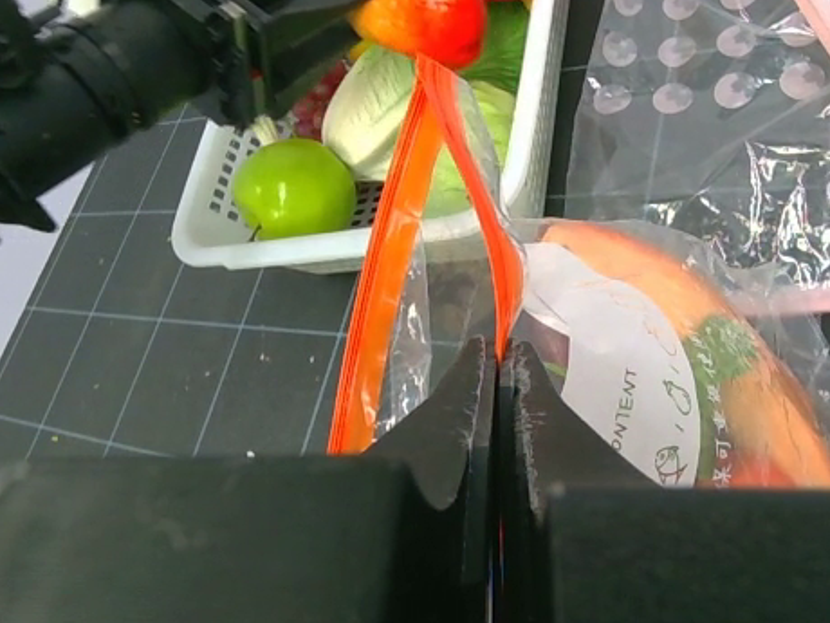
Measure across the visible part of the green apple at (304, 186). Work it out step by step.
Actual span ≈ 7.9 cm
Opposite edges: (233, 195), (353, 180)
Span in the image = √((353 - 233)² + (195 - 180)²) = 121 px
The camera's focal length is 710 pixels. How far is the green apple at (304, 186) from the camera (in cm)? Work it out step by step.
Depth = focal length × actual span / span in the image = 710 × 7.9 / 121 = 46.4 cm
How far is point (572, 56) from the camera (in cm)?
52.1
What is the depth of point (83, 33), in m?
0.313
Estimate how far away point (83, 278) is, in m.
0.688
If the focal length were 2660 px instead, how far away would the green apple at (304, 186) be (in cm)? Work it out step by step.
Depth = focal length × actual span / span in the image = 2660 × 7.9 / 121 = 173.7 cm
